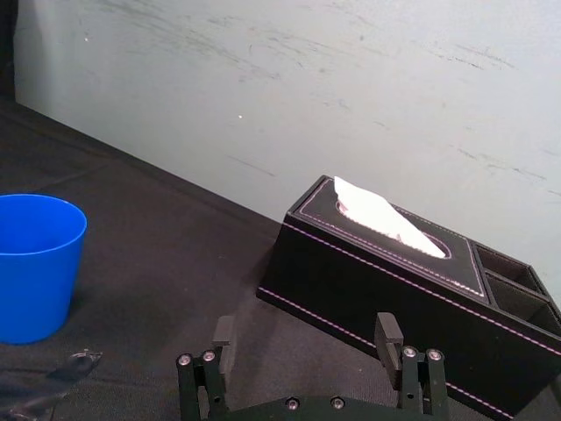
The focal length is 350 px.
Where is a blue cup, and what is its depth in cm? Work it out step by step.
Location: (41, 227)
Edges: (43, 196), (43, 338)
Span in the image = 338 − 196 = 142 px
Physical span ≈ 9.3 cm
Distance = focal length × physical span / span in the image = 350 × 9.3 / 142 = 22.9 cm
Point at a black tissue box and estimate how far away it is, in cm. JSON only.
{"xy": [476, 304], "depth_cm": 25.5}
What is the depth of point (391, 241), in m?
0.296
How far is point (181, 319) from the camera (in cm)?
27.7
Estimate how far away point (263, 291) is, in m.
0.322
